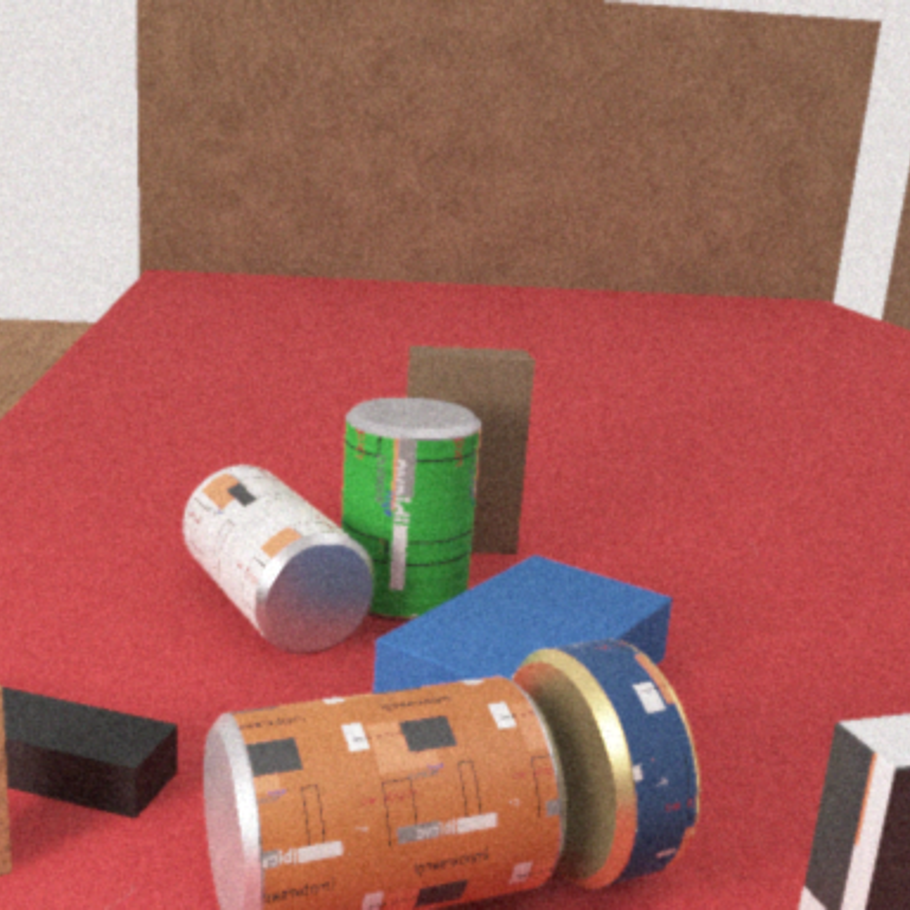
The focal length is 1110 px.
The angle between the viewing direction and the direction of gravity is 73°.
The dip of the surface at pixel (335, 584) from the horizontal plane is 90°.
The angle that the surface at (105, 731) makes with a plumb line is 90°.
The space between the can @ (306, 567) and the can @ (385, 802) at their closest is 13.5 cm.
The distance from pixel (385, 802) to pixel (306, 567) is 20.7 cm.
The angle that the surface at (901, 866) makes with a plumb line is 0°.
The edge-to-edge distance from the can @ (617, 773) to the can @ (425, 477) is 15.9 cm.
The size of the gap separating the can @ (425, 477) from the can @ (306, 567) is 0.5 cm.
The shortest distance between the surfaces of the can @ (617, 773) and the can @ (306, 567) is 14.2 cm.
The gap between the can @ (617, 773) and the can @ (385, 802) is 0.7 cm.
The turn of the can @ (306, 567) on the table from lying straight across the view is 59°.
